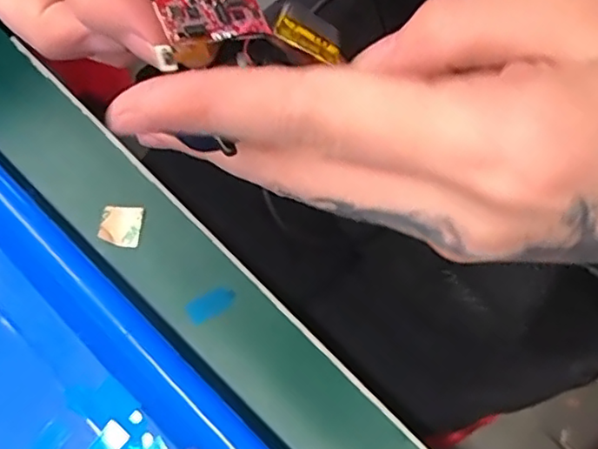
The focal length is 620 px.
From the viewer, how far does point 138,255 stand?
227 mm

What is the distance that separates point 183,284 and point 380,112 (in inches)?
4.95

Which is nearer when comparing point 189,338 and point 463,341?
point 189,338

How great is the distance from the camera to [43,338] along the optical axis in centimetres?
21.2

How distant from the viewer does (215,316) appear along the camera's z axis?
0.222 metres

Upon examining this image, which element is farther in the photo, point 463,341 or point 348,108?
point 463,341

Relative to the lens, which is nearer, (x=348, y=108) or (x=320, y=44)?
(x=348, y=108)

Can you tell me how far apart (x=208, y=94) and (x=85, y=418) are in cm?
12.9

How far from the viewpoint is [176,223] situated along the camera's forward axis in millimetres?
231

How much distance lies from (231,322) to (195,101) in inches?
4.42

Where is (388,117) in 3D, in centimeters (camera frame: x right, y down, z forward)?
(1.8, -2.1, 12.0)

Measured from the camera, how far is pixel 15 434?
7.97 inches

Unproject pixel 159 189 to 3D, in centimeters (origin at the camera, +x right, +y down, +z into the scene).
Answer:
(-5.4, -1.4, 23.5)

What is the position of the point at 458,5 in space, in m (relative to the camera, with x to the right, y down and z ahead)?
(0.039, -0.055, 0.150)

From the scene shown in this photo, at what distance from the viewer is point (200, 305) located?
0.222m

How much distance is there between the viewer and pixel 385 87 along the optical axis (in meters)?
0.121

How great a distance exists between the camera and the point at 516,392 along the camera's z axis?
418mm

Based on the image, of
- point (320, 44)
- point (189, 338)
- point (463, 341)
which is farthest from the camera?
point (463, 341)

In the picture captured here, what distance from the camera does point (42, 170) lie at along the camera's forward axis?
246mm

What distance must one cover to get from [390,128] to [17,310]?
0.517 feet

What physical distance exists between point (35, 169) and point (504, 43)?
18.7 cm

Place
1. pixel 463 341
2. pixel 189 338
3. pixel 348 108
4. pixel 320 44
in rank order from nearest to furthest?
pixel 348 108
pixel 320 44
pixel 189 338
pixel 463 341

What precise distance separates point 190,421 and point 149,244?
0.211 ft
